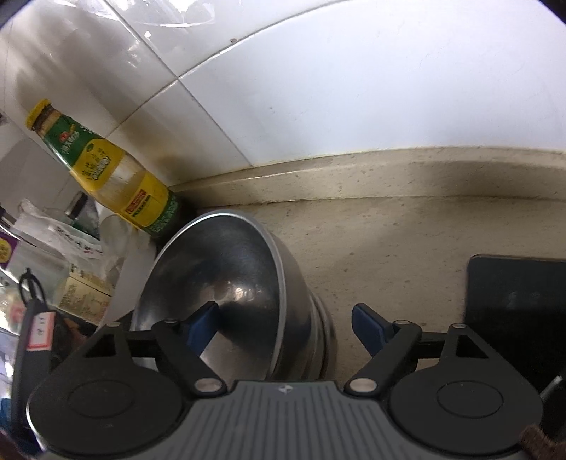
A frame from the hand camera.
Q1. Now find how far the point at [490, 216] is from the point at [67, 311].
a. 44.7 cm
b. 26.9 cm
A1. a

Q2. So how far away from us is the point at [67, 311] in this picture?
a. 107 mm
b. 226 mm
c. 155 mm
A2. b

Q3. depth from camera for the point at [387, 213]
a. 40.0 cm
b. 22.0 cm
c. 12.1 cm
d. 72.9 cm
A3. b

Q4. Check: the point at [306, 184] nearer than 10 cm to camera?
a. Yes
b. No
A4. b

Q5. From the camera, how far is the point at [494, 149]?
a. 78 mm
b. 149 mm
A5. b

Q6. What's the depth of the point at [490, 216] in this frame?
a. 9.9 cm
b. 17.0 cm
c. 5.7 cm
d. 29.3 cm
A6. b

